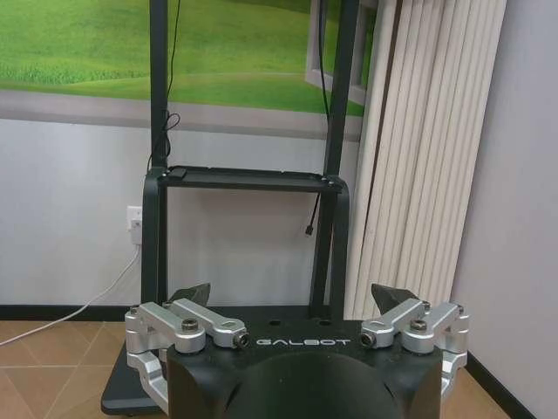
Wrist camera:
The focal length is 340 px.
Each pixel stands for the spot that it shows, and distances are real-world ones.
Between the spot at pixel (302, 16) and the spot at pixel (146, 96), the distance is 53.1 centimetres.
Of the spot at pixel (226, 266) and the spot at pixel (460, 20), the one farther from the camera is the spot at pixel (226, 266).
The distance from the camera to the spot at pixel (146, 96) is 104.0 centimetres.
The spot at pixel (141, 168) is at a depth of 109.5 centimetres.
